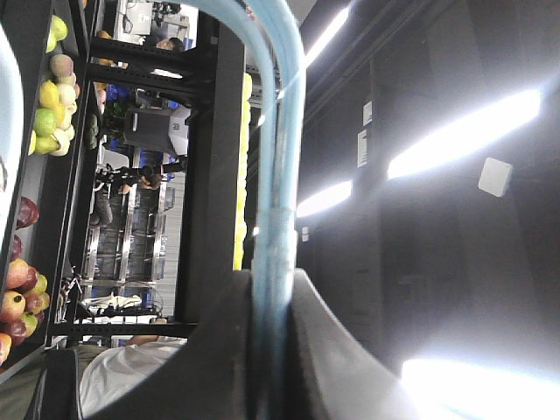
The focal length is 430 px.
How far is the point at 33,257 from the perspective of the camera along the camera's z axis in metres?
1.456

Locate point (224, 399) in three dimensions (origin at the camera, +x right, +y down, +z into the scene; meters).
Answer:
(-0.007, 0.030, 0.064)

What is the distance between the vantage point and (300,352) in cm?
8.6

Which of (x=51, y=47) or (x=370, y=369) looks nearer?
(x=370, y=369)

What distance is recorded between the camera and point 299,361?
85mm

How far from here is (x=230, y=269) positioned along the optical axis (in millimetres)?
1412

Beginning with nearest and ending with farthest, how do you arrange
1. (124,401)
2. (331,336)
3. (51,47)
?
(124,401)
(331,336)
(51,47)

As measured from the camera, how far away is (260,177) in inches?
4.15

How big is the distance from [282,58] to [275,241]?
0.141 ft

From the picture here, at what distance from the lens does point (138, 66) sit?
1.893m

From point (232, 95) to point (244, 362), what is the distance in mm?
1527

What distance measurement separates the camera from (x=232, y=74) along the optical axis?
5.131 feet

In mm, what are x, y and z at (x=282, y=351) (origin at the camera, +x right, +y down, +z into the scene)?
(3, 37, 102)

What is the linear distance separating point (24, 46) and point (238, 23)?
1.123m

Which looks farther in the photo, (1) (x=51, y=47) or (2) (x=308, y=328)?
(1) (x=51, y=47)

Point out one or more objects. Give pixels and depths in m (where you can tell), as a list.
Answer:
- pale blue handle [290,131]: 0.104 m
- ceiling strip lights [464,131]

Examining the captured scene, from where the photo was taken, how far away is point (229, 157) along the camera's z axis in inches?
59.03

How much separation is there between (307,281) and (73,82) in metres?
1.616
